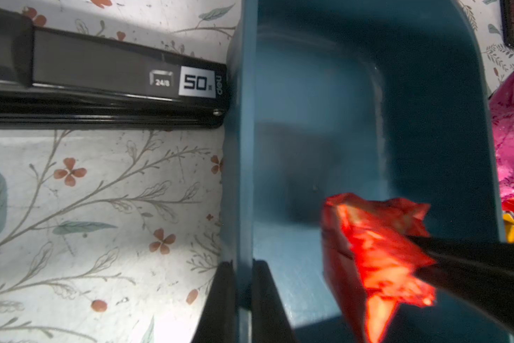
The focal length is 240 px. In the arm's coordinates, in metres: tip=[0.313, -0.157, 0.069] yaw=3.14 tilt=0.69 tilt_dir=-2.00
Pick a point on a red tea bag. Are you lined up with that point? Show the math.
Red tea bag: pixel (372, 258)
Where the gripper would land if lowered straight down: (209, 239)
Error right in the image ≈ 0.051 m
Error up in the image ≈ 0.005 m (measured in the arm's xy plane; from this camera angle, the point appears below the landing spot)
Image right, in the arm's axes = (cos(yaw), sin(yaw)) = (cos(3.14), sin(3.14)) = (-1.000, 0.002)
Image up, in the arm's axes = (-sin(yaw), cos(yaw)) = (-0.002, -1.000)
Move = error right × image right + error up × image up = 0.051 × (-1.000, 0.002) + 0.005 × (-0.002, -1.000) = (-0.051, -0.005) m
New position = tip + move = (0.313, -0.157) + (-0.051, -0.005) = (0.262, -0.162) m
Distance to move = √((-0.051)² + (-0.005)²) = 0.051 m
Lined up (within 0.02 m)? 0.051 ≥ 0.02, so no
